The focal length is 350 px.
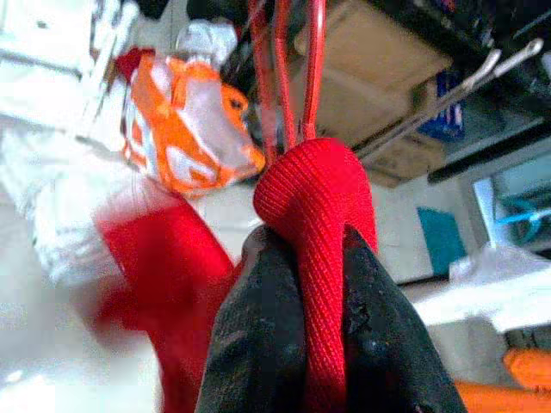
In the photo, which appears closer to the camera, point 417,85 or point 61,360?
point 61,360

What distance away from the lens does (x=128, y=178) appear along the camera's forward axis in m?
0.93

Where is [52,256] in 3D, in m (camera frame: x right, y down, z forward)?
(-0.496, 0.121, 0.769)

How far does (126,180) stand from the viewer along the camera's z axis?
92.5 cm

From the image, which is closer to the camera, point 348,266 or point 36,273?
point 348,266

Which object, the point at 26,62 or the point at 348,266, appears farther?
the point at 26,62

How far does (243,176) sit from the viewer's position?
85.8 cm

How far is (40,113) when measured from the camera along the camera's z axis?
88.6cm

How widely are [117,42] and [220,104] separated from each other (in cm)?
42.0

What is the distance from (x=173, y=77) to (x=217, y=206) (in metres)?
0.41

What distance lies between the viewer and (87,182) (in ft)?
2.84

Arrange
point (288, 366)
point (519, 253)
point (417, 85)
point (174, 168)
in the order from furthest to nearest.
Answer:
1. point (417, 85)
2. point (174, 168)
3. point (519, 253)
4. point (288, 366)

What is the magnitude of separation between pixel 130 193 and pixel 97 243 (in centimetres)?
15.8

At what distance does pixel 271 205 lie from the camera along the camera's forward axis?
0.251 feet

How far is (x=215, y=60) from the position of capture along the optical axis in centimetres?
106.6

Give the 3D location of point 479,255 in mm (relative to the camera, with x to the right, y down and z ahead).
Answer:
(416, 108, 701)

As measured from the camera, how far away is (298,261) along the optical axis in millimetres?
67

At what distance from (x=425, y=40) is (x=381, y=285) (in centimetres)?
107.5

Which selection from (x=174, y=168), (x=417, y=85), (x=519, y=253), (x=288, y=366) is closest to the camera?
(x=288, y=366)

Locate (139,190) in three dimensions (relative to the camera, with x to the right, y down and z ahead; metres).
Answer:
(-0.365, -0.033, 0.932)

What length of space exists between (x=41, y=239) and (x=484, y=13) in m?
1.29

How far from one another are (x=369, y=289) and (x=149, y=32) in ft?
4.27

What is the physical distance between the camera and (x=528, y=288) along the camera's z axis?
65.1 cm
